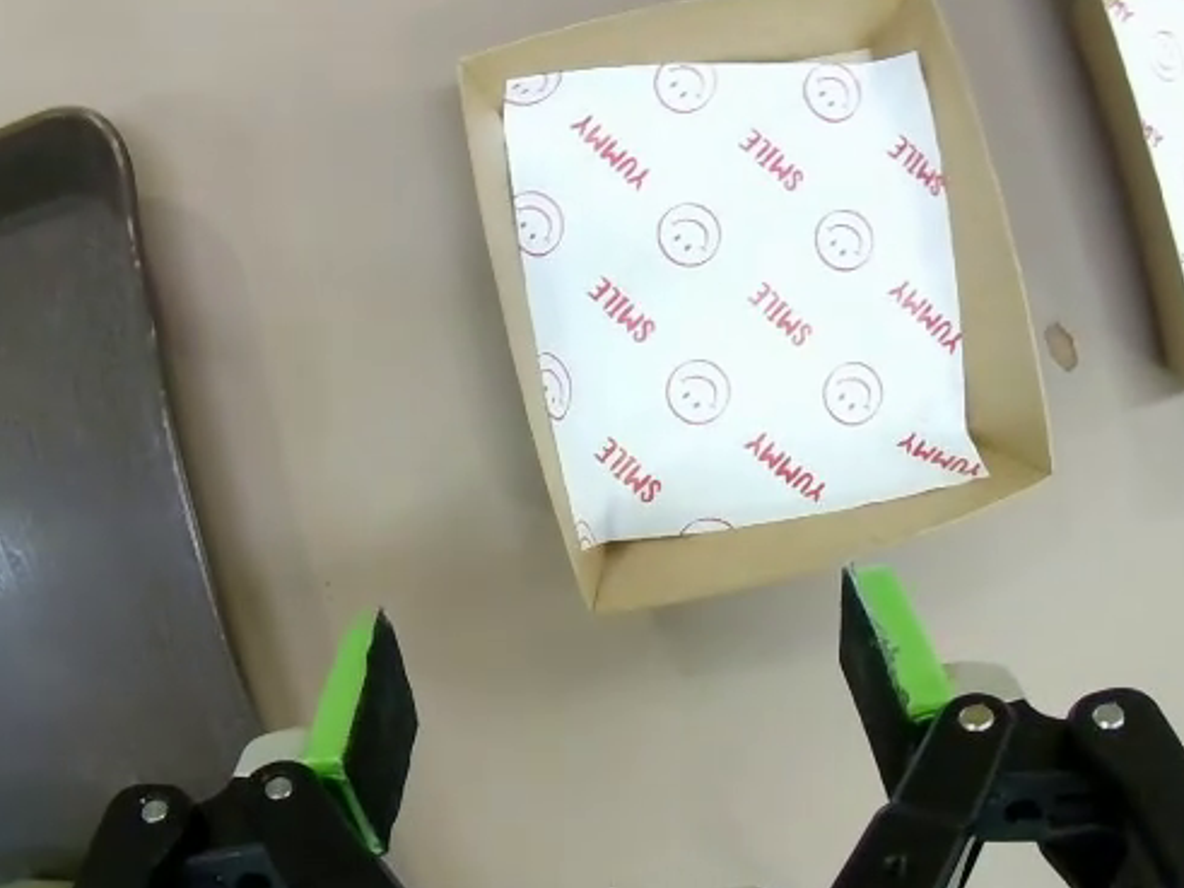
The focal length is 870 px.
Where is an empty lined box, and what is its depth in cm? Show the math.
Pixel: (748, 285)
Endpoints: (693, 1), (826, 567)
Span in the image = √((826 - 693)² + (567 - 1)²) = 581 px
True span ≈ 15.4 cm
Depth = focal length · true span / span in the image = 870 · 15.4 / 581 = 23.1 cm
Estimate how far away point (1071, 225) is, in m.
0.247
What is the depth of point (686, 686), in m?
0.237
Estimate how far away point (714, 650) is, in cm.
23.8
